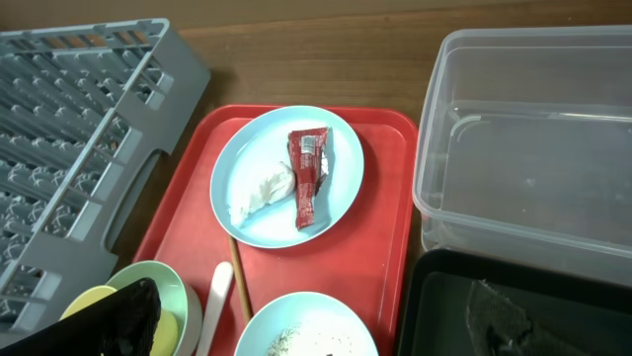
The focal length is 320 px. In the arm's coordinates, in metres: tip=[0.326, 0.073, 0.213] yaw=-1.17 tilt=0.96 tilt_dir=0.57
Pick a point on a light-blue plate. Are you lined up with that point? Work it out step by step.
Light-blue plate: at (255, 148)
Going straight down, the gripper lands at: (368, 333)
Gap right in the image ~ -0.132 m
Gap up in the image ~ 0.220 m
Image right, in the arm's axes = (cos(yaw), sin(yaw)) = (cos(-1.17), sin(-1.17)) = (0.390, -0.921)
Image up, in the arm's axes = (-sin(yaw), cos(yaw)) = (0.921, 0.390)
Move = gap right * image right + gap up * image up = -0.132 * (0.390, -0.921) + 0.220 * (0.921, 0.390) = (0.151, 0.207) m
Goal = tip + move = (0.326, 0.073) + (0.151, 0.207) = (0.477, 0.280) m
Distance to move = sqrt(0.151**2 + 0.207**2) = 0.256 m
Lined up (within 0.02 m)? 0.256 >= 0.02, so no
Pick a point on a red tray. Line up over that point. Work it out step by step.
Red tray: at (346, 265)
Going straight down, the gripper lands at: (368, 333)
Gap right in the image ~ -0.022 m
Gap up in the image ~ 0.065 m
Image right, in the arm's axes = (cos(yaw), sin(yaw)) = (cos(-1.17), sin(-1.17)) = (0.390, -0.921)
Image up, in the arm's axes = (-sin(yaw), cos(yaw)) = (0.921, 0.390)
Move = gap right * image right + gap up * image up = -0.022 * (0.390, -0.921) + 0.065 * (0.921, 0.390) = (0.051, 0.046) m
Goal = tip + move = (0.326, 0.073) + (0.051, 0.046) = (0.377, 0.119) m
Distance to move = sqrt(0.051**2 + 0.046**2) = 0.069 m
Lined up before moving (within 0.02 m)? 0.069 >= 0.02, so no
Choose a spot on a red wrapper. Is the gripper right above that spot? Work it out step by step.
Red wrapper: at (308, 139)
Going straight down, the gripper lands at: (368, 333)
Gap right in the image ~ -0.058 m
Gap up in the image ~ 0.215 m
Image right, in the arm's axes = (cos(yaw), sin(yaw)) = (cos(-1.17), sin(-1.17)) = (0.390, -0.921)
Image up, in the arm's axes = (-sin(yaw), cos(yaw)) = (0.921, 0.390)
Move = gap right * image right + gap up * image up = -0.058 * (0.390, -0.921) + 0.215 * (0.921, 0.390) = (0.175, 0.137) m
Goal = tip + move = (0.326, 0.073) + (0.175, 0.137) = (0.501, 0.210) m
Distance to move = sqrt(0.175**2 + 0.137**2) = 0.222 m
Lined up (within 0.02 m)? 0.222 >= 0.02, so no
